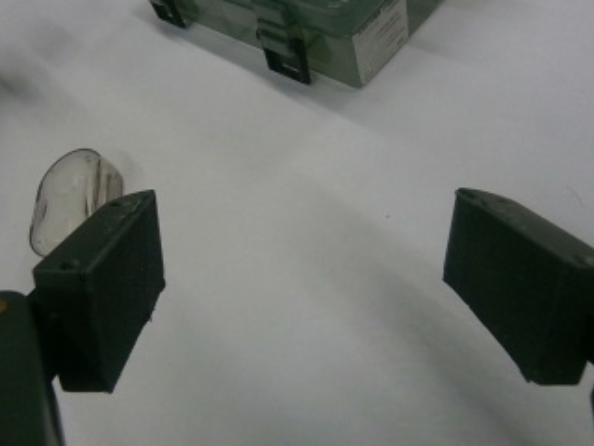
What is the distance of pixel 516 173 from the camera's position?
150mm

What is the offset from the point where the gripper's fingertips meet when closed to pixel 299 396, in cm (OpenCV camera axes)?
(-0.2, 5.0, 2.2)

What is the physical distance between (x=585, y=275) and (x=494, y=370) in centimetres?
6.2

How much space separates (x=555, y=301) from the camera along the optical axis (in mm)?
74

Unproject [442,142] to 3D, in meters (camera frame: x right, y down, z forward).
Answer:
(0.058, -0.033, 0.166)

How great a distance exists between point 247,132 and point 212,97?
40 mm

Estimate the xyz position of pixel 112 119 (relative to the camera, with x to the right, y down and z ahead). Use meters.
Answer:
(-0.114, -0.064, 0.242)

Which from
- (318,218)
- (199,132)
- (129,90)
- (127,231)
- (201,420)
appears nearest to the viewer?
(127,231)

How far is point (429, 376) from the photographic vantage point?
0.127m

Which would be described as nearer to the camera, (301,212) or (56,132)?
(301,212)

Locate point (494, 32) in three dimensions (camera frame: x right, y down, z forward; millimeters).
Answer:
(89, -86, 186)

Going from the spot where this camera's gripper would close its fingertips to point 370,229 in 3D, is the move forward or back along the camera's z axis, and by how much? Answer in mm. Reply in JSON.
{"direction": "forward", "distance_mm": 44}

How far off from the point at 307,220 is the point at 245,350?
0.057m

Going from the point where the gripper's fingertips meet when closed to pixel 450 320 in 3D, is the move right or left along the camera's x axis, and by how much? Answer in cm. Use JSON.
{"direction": "right", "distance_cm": 4.7}

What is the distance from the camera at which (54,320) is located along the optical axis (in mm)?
68

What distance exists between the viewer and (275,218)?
172mm

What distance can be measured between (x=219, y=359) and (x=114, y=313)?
81 millimetres

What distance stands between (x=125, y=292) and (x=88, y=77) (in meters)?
0.253

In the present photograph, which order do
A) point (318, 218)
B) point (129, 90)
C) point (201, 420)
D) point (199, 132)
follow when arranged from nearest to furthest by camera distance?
point (201, 420)
point (318, 218)
point (199, 132)
point (129, 90)

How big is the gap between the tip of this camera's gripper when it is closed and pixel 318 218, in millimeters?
54

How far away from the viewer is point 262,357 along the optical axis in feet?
0.475

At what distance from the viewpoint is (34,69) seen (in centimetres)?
30.7

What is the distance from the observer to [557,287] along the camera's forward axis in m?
0.073

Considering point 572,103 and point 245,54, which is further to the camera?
point 245,54

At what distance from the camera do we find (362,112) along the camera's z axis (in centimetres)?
18.5

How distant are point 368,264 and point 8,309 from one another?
113mm

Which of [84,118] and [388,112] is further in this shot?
[84,118]
